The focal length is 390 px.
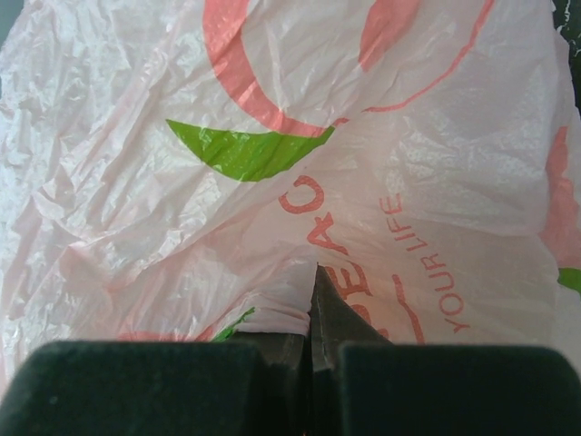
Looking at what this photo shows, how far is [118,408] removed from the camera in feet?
0.10

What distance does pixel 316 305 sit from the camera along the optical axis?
10.3 cm

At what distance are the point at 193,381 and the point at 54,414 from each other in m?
0.01

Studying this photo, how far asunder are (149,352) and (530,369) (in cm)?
3.2

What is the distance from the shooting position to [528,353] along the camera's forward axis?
0.107ft

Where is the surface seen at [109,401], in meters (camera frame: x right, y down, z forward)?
(-0.014, 0.015, 0.032)

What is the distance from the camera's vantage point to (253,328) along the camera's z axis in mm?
87

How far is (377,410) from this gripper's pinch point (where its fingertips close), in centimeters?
11.9

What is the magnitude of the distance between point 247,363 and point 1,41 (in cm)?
76.1

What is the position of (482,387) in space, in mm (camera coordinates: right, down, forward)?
(16, 14, 31)

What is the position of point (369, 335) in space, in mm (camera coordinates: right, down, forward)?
(17, 25, 83)

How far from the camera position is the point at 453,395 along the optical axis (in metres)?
0.03

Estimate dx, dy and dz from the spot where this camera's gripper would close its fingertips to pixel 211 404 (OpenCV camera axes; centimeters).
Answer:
(-1.4, -0.6, -11.8)

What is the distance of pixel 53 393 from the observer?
0.106 ft

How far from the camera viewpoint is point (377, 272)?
0.481 ft

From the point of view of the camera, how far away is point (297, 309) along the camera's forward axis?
100mm

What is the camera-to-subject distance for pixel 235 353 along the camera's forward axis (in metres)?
0.03

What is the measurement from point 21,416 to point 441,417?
0.107ft
